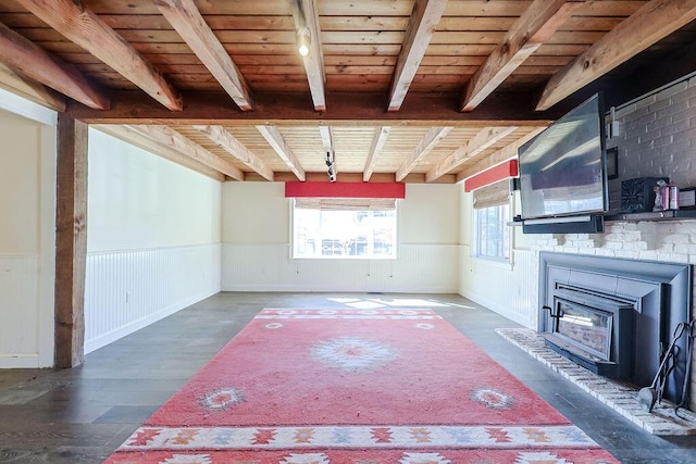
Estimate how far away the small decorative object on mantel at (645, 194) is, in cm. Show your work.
Endpoints: (621, 182), (668, 182)
Real size ≈ 32.6 cm
Apparent size = 668 - 621 = 47 px
Focal length ≈ 390 px
Depth = focal length × real size / apparent size = 390 × 32.6 / 47 = 270.5 cm
